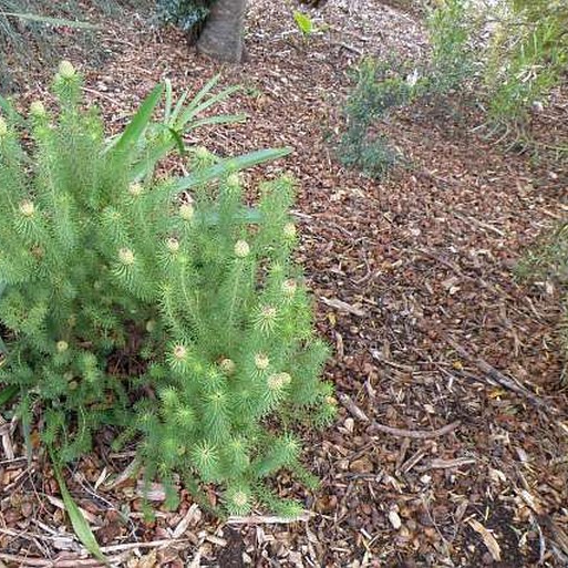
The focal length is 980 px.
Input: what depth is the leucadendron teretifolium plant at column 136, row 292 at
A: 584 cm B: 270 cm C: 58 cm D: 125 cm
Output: D
